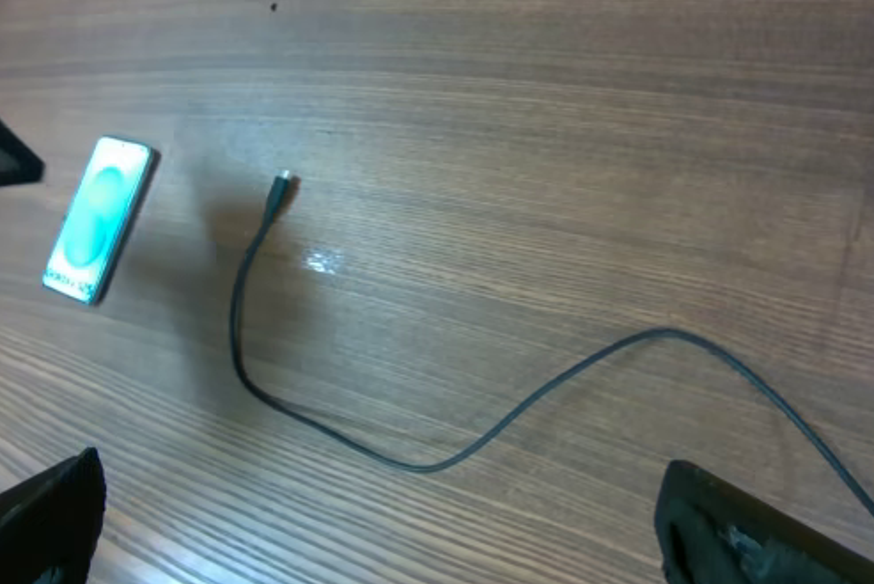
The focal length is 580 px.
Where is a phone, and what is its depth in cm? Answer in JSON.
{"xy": [105, 203], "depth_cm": 49.8}
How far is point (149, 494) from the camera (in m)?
0.426
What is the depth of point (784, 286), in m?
0.311
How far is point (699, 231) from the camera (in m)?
0.332
